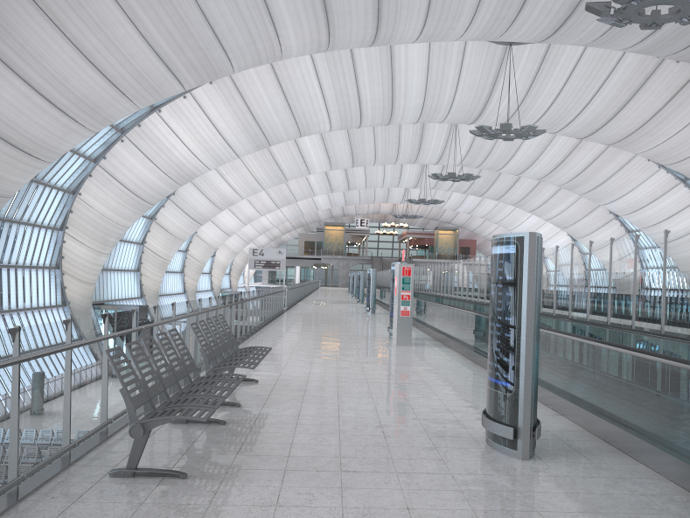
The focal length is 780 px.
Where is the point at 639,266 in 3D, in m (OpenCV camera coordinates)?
(4.08, 0.10, 10.61)

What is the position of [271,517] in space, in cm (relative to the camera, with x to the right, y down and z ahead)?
(-44, 155, 463)

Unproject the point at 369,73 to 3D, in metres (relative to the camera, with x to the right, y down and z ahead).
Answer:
(1.38, -10.30, 43.37)

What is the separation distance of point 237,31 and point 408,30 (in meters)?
7.13

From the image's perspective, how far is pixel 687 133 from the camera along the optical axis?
151ft

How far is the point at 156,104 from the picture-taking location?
138 feet

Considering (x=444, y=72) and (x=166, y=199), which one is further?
(x=166, y=199)

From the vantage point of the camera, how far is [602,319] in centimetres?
1202

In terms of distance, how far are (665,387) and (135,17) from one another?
24052mm

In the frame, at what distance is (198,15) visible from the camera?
27049 millimetres

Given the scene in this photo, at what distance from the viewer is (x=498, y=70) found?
4337 cm

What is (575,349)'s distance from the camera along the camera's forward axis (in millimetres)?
8521

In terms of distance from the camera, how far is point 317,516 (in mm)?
4671

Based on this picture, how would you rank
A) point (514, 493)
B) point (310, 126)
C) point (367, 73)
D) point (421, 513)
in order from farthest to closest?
point (310, 126)
point (367, 73)
point (514, 493)
point (421, 513)

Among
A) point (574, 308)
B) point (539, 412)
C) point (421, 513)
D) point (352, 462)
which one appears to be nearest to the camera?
point (421, 513)

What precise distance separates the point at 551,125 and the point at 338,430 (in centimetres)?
4517

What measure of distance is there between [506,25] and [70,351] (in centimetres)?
2881

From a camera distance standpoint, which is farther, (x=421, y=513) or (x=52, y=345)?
(x=52, y=345)

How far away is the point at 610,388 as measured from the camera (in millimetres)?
7379

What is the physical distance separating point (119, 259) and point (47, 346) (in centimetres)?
5493

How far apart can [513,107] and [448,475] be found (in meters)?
43.7

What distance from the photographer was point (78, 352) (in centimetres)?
622
